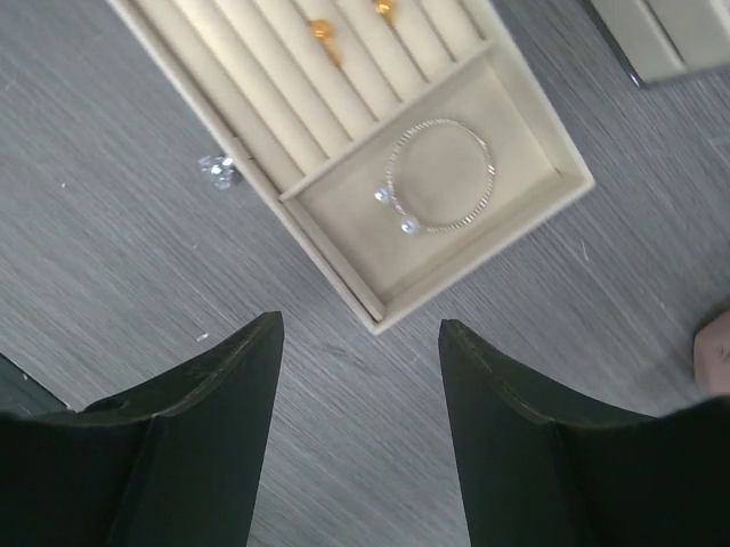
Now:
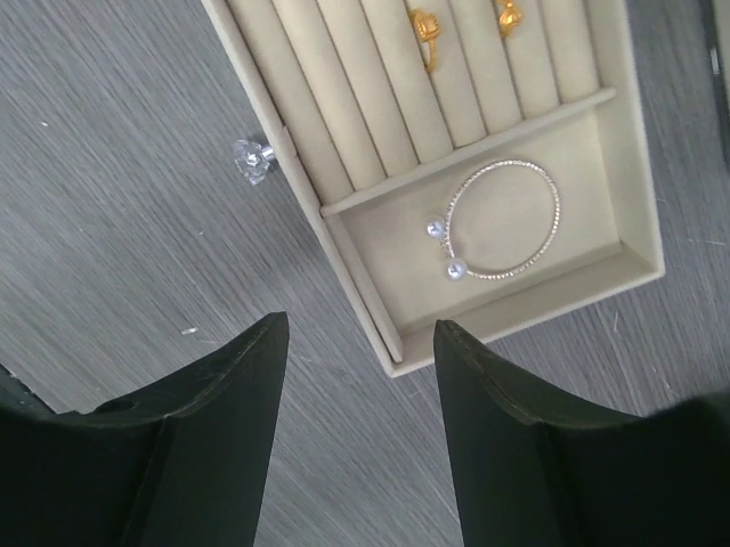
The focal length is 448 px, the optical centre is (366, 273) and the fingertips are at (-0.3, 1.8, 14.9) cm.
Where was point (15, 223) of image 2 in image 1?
[52, 270]
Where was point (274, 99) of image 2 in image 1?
[223, 118]
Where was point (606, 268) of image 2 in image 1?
[550, 197]
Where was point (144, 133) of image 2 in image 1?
[136, 175]
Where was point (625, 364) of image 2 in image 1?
[610, 291]
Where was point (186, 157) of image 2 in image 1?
[171, 185]
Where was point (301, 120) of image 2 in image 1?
[247, 128]
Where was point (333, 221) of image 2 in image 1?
[291, 205]
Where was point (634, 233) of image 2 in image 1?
[562, 158]
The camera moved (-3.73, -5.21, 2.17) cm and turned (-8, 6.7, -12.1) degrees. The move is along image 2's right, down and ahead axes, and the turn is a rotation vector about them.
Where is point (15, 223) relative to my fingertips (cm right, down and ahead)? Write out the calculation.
In image 1: (52, 270)
Lens distortion: small
Without the rotation = (52, 270) rotated by (8, -6.7, 12.1) degrees = (-26, 124)
Parallax in y = 124 − 223 = -99 px
Pixels from centre = 124 − 273 = -149 px
Depth = (focal length × move down − pixels from centre × move ahead) / parallax = (448 × (-5.21) − (-149) × 2.17) / (-99) = (-2334.08 − (-323.33)) / (-99) = -2010.75 / (-99) = 20.3 cm
Right of the camera ≈ -16.1 cm
Down from the camera ≈ -2.3 cm
Offset = (right, down, depth) − fingertips = (-16.1, -2.3, 20.3) − (-0.3, 1.8, 14.9) = (-15.8, -4.1, 5.4) cm
Between the fingers? no
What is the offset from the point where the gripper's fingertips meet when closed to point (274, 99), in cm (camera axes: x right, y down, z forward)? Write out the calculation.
In image 1: (223, 118)
Lens distortion: small
Without the rotation = (223, 118) rotated by (8, -6.7, 12.1) degrees = (199, -1)
Parallax in y = -1 − 99 = -100 px
Pixels from centre = -1 − 273 = -274 px
Depth = (focal length × move down − pixels from centre × move ahead) / parallax = (448 × (-5.21) − (-274) × 2.17) / (-100) = (-2334.08 − (-594.58)) / (-100) = -1739.5 / (-100) = 17.4 cm
Right of the camera = (x − centre x) × depth / focal length = (274 − 366) × 17.4 / 448 = -3.6 cm
Down from the camera = (y − centre y) × depth / focal length = (99 − 273) × 17.4 / 448 = -6.8 cm
Offset = (right, down, depth) − fingertips = (-3.6, -6.8, 17.4) − (-0.3, 1.8, 14.9) = (-3.3, -8.6, 2.5) cm
Between the fingers? no
